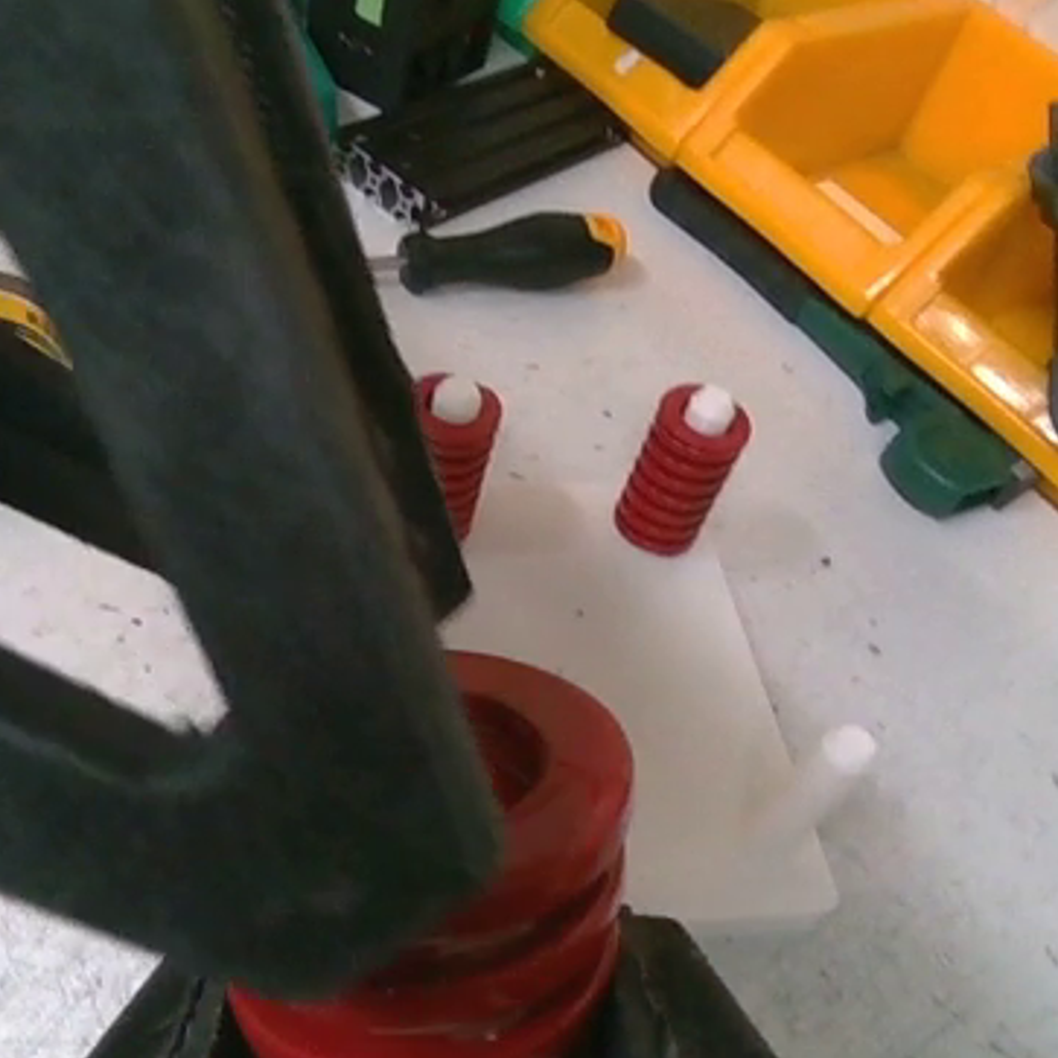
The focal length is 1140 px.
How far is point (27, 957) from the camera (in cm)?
27.9
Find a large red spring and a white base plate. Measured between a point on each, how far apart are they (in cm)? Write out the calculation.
Large red spring: pixel (695, 444), depth ≈ 34.0 cm
White base plate: pixel (642, 631), depth ≈ 37.1 cm
Gap in the image plane ≈ 5.8 cm
Depth gap = 37.1 - 34.0 = 3.1 cm
Straight-line distance = √(gap in the image plane² + depth gap²) = √(5.8² + 3.1²) = 6.6 cm
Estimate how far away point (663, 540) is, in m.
0.37
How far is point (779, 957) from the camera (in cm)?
31.1
